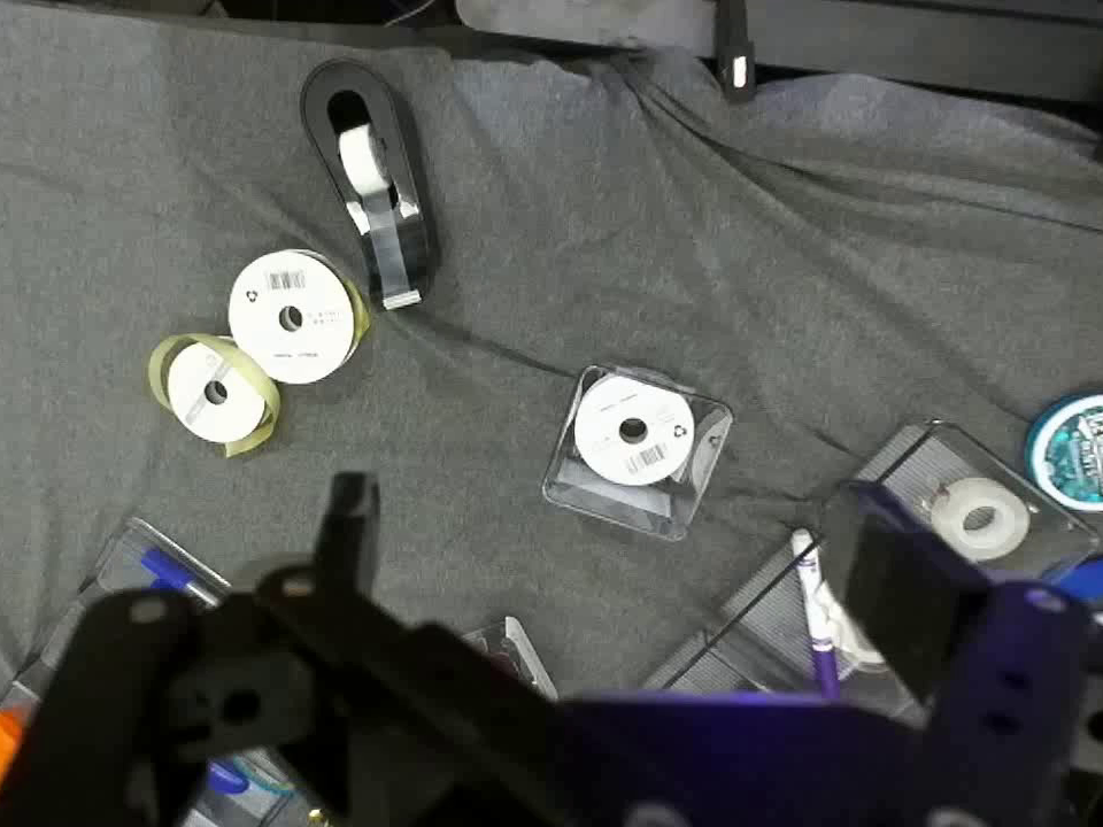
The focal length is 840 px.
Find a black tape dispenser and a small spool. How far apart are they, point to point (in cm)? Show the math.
Black tape dispenser: at (348, 107), depth ~ 55.2 cm
Small spool: at (972, 495), depth ~ 58.3 cm
Difference in the image plane ~ 49.9 cm
Depth difference = 58.3 - 55.2 = 3.1 cm
Straight-line distance = sqrt(difference in the image plane**2 + depth difference**2) = sqrt(49.9**2 + 3.1**2) = 50.0 cm
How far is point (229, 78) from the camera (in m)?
0.62
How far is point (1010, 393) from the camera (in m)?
0.57
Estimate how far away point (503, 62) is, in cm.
56.9
